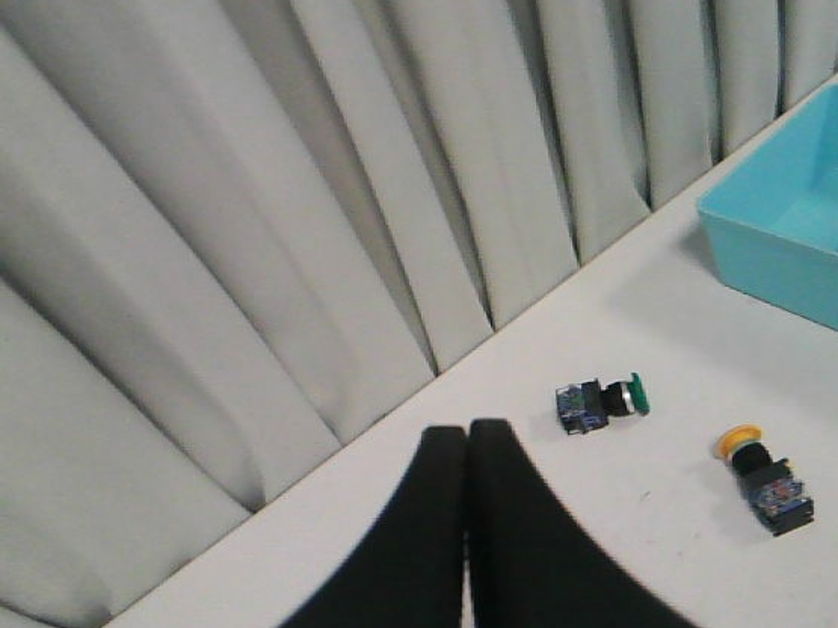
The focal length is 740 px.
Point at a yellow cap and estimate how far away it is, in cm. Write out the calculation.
Position in the image: (740, 434)
Opposite edges: (716, 452), (757, 425)
Size in the image = sqrt((757 - 716)^2 + (452 - 425)^2) = 49 px
Actual size: about 3.9 cm
Distance = focal length * actual size / size in the image = 740 * 3.9 / 49 = 58.9 cm
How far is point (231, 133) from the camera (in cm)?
50.4
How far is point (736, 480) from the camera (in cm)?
58.6
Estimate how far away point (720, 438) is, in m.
0.62
